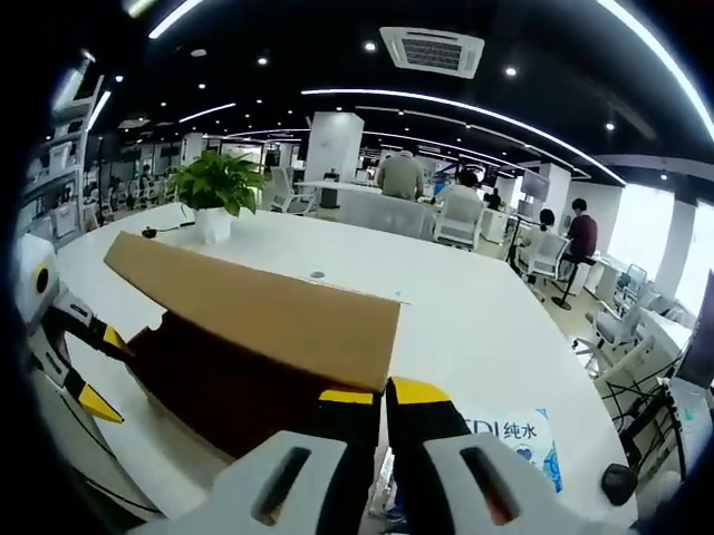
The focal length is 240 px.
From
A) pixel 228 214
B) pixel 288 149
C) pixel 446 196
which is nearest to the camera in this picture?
pixel 228 214

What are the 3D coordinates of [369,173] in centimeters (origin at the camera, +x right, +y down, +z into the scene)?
(-15.7, -252.0, 561.0)

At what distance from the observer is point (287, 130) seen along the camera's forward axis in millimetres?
5204

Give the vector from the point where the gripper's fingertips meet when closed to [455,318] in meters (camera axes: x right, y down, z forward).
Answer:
(0.171, 0.049, 0.383)

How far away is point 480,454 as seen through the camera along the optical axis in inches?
1.84

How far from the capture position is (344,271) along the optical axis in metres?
0.649

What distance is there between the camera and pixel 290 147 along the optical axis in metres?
5.366

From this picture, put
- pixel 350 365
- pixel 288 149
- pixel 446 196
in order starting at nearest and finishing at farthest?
pixel 350 365 < pixel 446 196 < pixel 288 149

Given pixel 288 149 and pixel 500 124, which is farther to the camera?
pixel 288 149

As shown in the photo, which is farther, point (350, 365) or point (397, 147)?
point (397, 147)

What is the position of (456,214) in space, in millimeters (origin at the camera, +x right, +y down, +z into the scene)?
(852, -612, 2333)

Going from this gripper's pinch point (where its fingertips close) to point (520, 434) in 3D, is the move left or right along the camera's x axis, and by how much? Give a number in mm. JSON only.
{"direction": "right", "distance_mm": 103}

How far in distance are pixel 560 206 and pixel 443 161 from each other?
3550 mm

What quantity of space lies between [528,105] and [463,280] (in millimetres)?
3906

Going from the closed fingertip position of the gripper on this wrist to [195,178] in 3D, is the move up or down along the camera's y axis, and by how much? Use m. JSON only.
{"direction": "up", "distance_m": 0.351}

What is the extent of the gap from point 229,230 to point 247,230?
11.2cm

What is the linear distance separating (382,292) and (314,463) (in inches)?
20.67

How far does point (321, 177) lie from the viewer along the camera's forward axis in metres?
5.225

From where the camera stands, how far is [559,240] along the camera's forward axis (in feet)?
7.090

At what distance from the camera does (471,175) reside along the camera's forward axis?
2.495 m

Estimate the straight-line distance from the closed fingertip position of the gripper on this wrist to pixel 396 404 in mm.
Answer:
45

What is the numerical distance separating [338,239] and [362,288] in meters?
0.386

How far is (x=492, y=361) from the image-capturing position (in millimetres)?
384

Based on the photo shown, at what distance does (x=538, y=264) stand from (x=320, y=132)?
206.03 inches

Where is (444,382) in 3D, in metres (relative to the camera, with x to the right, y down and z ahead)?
(0.108, 0.174, 0.330)

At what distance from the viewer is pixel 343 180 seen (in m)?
5.300

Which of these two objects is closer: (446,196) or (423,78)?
(446,196)
